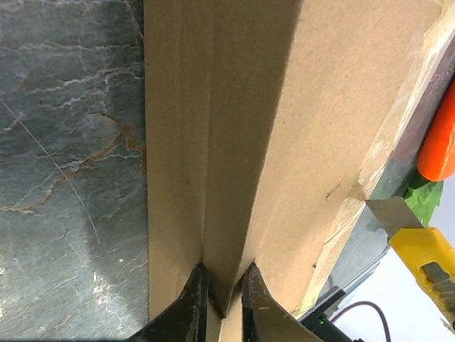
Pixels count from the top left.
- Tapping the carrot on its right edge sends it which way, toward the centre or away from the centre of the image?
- Toward the centre
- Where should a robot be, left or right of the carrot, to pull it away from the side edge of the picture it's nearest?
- Left
